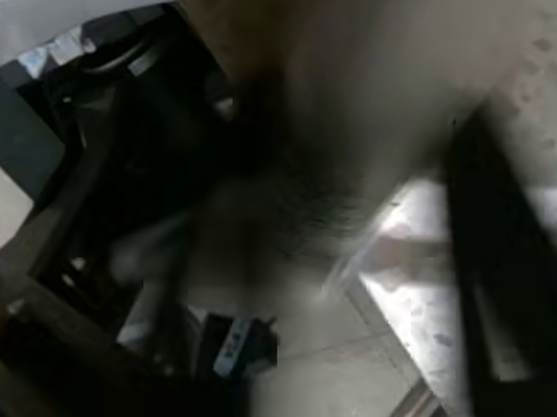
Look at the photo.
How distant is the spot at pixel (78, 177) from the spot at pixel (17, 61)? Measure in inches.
5.3 inches.
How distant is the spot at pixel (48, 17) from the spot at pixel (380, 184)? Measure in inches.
30.4 inches.
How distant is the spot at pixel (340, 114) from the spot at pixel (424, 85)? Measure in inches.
0.4 inches.
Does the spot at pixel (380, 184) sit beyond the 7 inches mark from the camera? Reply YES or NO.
NO.
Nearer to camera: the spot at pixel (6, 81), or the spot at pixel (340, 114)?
The spot at pixel (340, 114).
